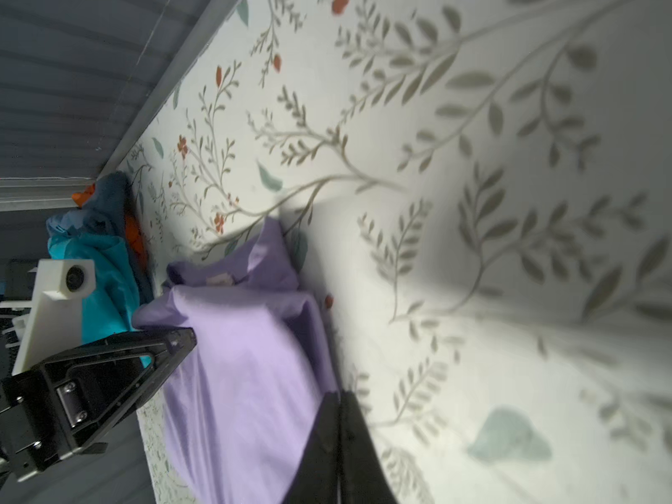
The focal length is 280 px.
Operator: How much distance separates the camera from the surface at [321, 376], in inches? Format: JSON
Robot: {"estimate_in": 5.9}
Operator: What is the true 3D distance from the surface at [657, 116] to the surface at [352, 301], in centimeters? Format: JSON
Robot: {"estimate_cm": 11.3}
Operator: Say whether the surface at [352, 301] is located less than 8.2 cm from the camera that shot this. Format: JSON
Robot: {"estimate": false}
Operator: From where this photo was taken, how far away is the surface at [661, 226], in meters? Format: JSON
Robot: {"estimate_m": 0.066}
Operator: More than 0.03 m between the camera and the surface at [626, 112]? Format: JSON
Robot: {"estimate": true}
